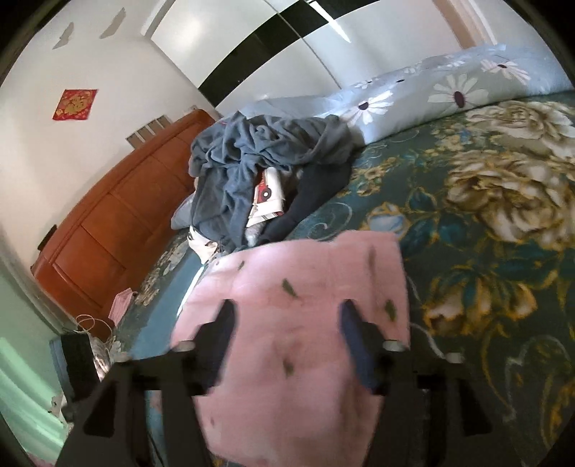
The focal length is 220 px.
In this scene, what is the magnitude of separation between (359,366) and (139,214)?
4.370ft

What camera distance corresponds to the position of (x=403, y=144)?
350mm

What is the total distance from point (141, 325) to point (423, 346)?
2.558ft

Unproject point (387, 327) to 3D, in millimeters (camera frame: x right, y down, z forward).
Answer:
(72, 57, 138)

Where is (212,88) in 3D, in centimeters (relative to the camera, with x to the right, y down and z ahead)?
(-68.2, -145.6, 156.6)

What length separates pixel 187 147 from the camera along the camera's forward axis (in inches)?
53.35

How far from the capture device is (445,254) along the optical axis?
0.170m

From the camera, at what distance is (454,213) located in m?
0.189

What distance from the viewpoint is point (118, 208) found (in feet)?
3.162

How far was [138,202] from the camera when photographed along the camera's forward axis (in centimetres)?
106.1

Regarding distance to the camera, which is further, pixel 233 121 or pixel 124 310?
pixel 124 310

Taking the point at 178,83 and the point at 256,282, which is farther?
the point at 178,83

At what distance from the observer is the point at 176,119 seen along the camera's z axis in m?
1.449

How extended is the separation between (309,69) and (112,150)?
1.516 metres

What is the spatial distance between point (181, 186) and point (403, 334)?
1453mm

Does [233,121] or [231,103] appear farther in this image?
[231,103]

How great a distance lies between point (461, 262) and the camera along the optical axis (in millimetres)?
153

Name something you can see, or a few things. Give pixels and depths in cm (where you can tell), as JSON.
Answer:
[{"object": "bedspread", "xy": [503, 216]}, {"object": "wooden headboard", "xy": [118, 223], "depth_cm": 95.9}]
